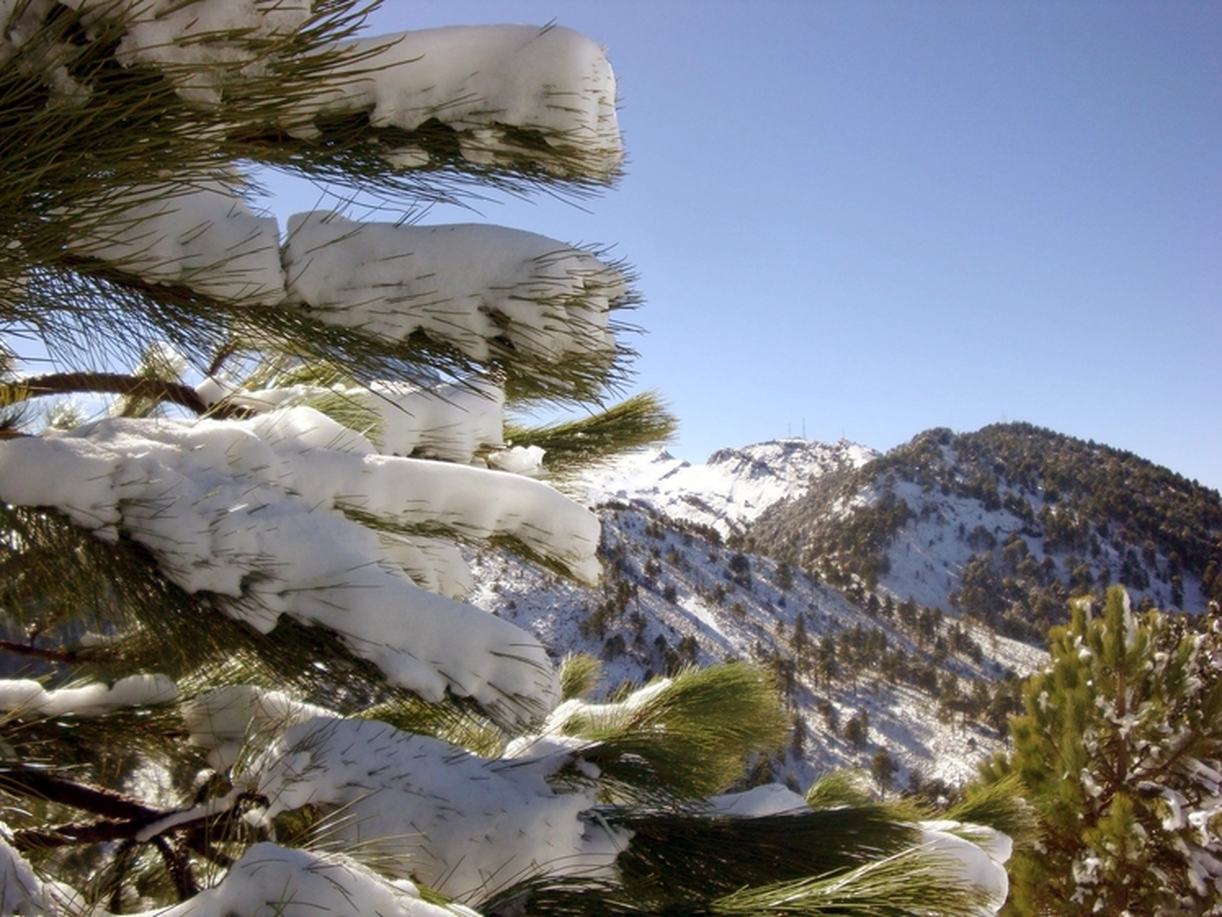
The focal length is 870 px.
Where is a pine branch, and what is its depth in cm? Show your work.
Position in the image: (118, 389)
Endpoints: (0, 386), (245, 412)
Size in pixels = √((245 - 0)² + (412 - 386)²) = 246 px
True size ≈ 25.7 cm
Depth = focal length × true size / size in pixels = 870 × 25.7 / 246 = 90.9 cm
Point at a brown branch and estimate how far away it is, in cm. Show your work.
Position in the image: (121, 829)
Endpoints: (13, 842), (265, 803)
Size in pixels = √((265 - 13)² + (842 - 803)²) = 255 px
True size ≈ 23.4 cm
Depth = focal length × true size / size in pixels = 870 × 23.4 / 255 = 79.8 cm
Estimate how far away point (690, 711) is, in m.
1.23
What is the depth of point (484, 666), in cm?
59.7
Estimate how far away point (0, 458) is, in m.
0.60
